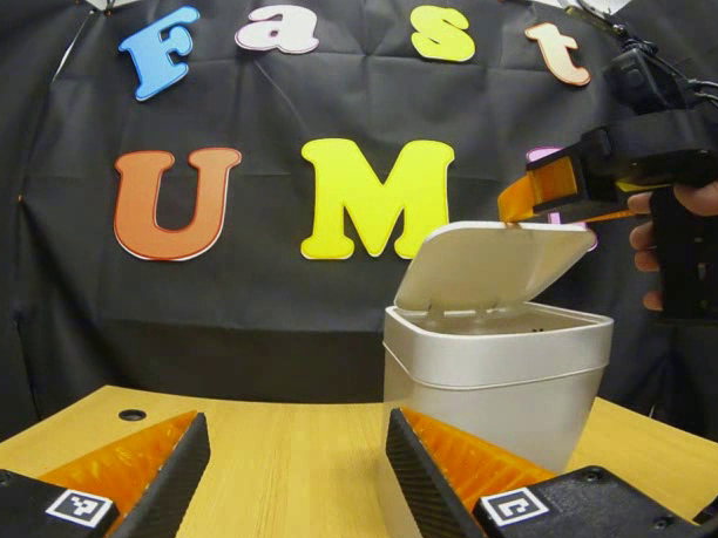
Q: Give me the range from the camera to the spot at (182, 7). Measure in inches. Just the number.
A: 29.2
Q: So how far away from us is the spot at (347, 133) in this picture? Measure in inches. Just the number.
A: 32.5
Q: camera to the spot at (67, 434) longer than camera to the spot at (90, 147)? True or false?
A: False.
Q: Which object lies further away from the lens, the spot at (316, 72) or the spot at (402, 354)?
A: spot at (316, 72)
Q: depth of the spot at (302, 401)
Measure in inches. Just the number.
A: 29.6
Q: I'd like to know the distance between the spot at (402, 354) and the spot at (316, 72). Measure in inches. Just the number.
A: 32.3
